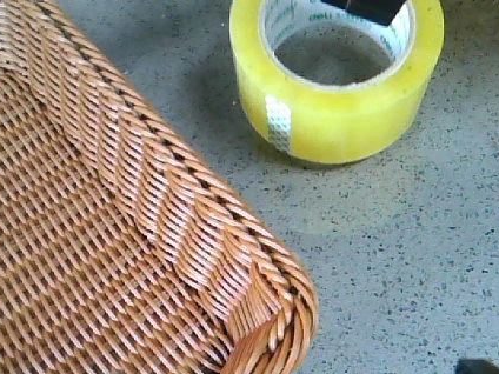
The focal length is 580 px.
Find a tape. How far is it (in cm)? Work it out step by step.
Pixel: (332, 119)
Endpoints: (237, 82), (428, 82)
Apparent span = 428 - 237 = 191 px
Real span ≈ 10.0 cm
Distance = focal length * real span / apparent span = 580 * 10.0 / 191 = 30.4 cm
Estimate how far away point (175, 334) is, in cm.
28.4
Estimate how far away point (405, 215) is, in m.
0.321
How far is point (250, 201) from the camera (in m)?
0.332
